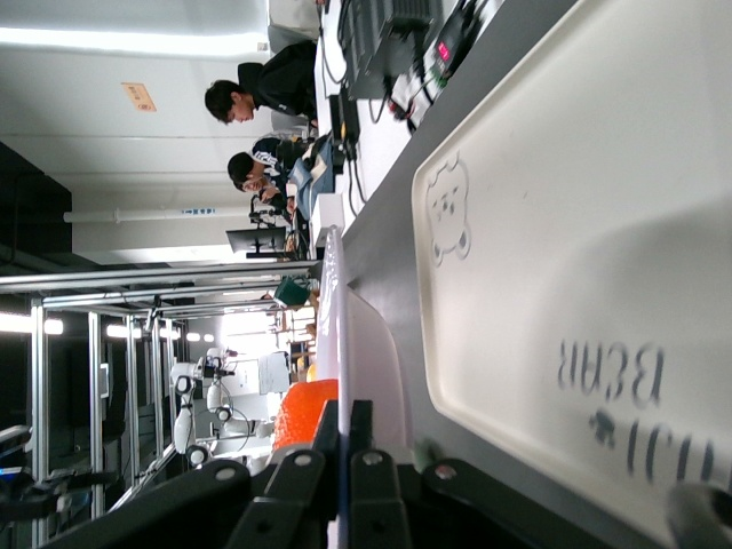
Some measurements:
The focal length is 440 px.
Say the depth of the surface at <675, 32>.
Answer: That's 18.8 centimeters.
Estimate the camera's range to the surface at <446, 503>.
Answer: That's 10.2 centimeters.
how much behind the surface at <564, 422> is the surface at <345, 154>
Answer: The gap is 69.6 centimeters.
Calculate the distance from the surface at <675, 32> to the surface at <564, 422>.
Answer: Somewhere around 21.5 centimeters.
Give the range difference of the surface at <562, 386> relative to the surface at <630, 283>.
Answer: I'd say 5.7 centimeters.
Say the depth of the surface at <593, 467>.
Answer: It's 25.2 centimeters away.
How far is the surface at <345, 154> away from the surface at <446, 503>?
Answer: It's about 92.8 centimeters.
